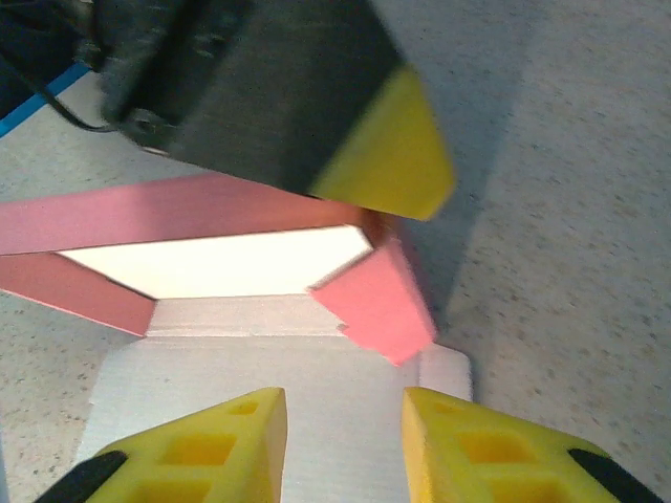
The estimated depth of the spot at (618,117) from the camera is 25.0 centimeters.
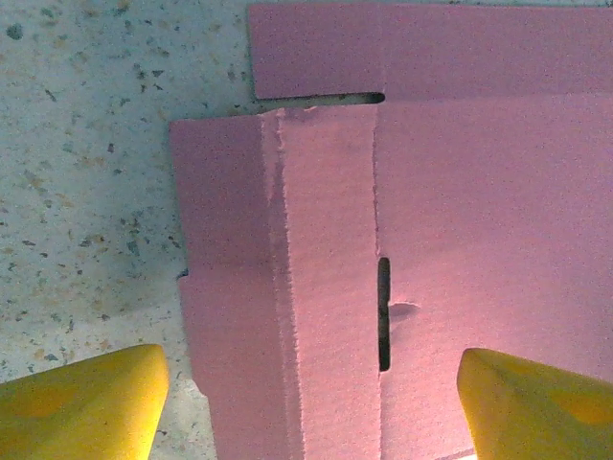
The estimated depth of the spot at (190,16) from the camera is 9.2 centimeters.
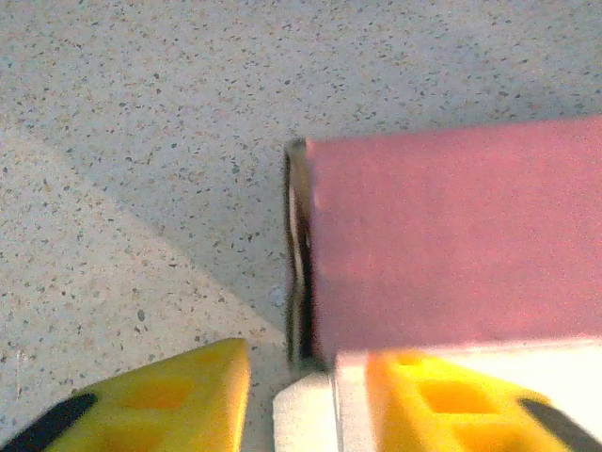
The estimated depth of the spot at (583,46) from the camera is 21.1 centimeters.
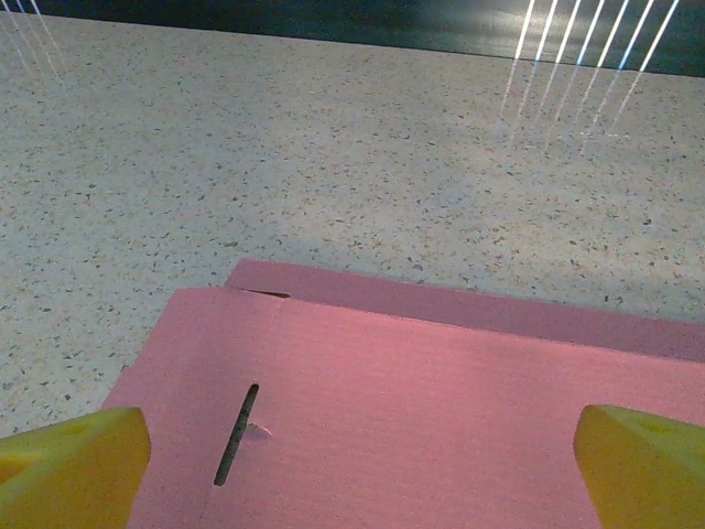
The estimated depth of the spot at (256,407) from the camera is 17.5 centimeters.
